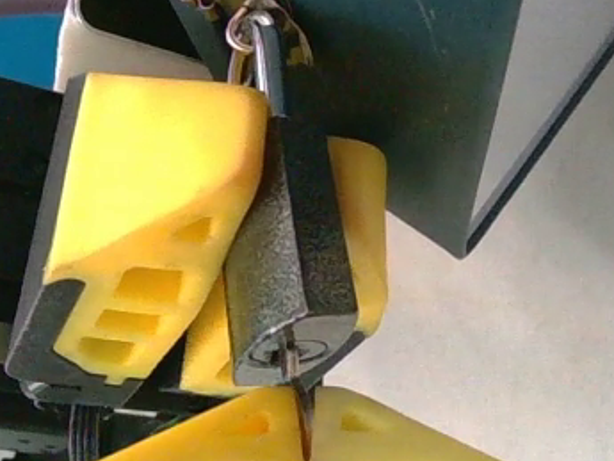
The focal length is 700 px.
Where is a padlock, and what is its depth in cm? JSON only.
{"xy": [292, 305], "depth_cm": 8.7}
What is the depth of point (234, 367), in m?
0.099
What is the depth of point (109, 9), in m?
0.172
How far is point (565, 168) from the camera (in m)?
0.229
